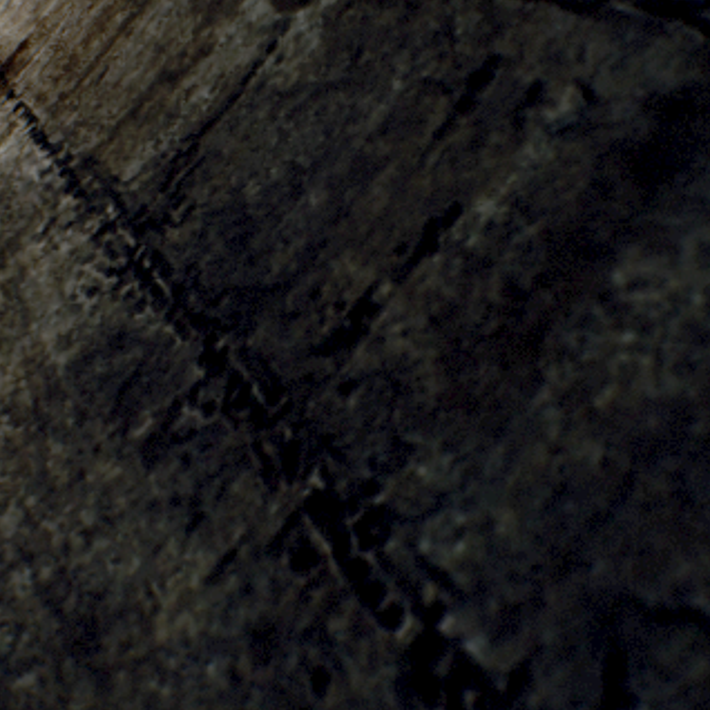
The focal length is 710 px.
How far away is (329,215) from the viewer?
0.48m

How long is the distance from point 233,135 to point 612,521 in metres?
0.41

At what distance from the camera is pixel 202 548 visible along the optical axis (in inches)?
17.6

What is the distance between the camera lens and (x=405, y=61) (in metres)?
0.48

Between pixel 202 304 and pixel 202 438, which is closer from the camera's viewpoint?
pixel 202 438

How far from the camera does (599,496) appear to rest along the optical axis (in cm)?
33

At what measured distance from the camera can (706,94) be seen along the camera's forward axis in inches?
13.9

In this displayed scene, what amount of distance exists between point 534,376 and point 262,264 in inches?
8.7

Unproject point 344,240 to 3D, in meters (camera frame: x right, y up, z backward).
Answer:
(-0.01, 0.08, -0.47)

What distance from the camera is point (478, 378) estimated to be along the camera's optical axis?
15.1 inches

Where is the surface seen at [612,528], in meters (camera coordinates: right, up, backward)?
(0.11, -0.07, -0.33)

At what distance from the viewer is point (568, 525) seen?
1.11ft

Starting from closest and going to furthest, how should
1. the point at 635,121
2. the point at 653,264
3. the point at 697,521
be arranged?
1. the point at 697,521
2. the point at 653,264
3. the point at 635,121

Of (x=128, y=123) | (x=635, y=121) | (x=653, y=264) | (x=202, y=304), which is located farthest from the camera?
(x=128, y=123)

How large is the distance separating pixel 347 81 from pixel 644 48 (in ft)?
0.71

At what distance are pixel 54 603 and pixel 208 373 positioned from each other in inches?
6.9

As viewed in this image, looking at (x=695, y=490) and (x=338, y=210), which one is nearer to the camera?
(x=695, y=490)

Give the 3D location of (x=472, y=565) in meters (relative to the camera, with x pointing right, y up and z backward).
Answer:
(0.05, -0.09, -0.36)

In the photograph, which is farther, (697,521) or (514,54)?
(514,54)

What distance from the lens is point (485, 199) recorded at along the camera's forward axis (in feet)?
1.35

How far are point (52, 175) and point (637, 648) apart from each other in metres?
0.67

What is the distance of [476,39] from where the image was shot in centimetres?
45

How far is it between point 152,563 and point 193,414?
91 mm
